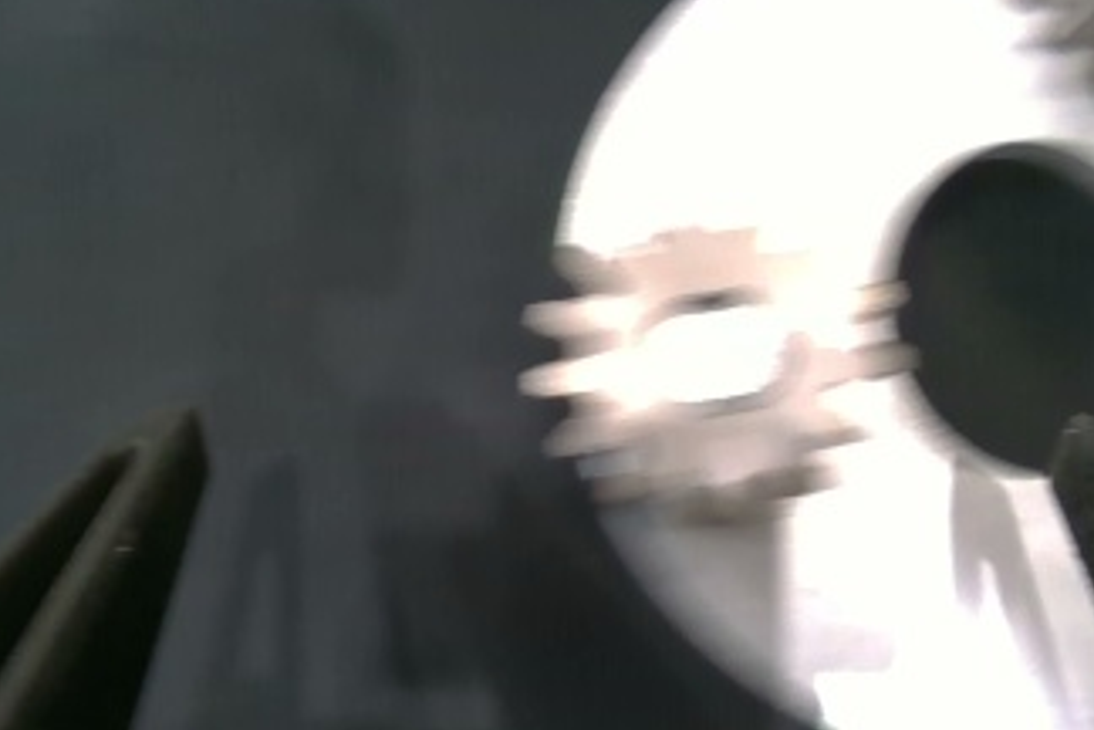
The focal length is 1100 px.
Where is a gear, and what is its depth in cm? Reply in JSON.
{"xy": [717, 336], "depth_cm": 14.9}
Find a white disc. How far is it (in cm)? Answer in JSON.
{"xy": [835, 69], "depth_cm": 16.6}
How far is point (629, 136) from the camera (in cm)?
16.5
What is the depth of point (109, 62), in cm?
17.0
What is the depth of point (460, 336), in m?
0.169
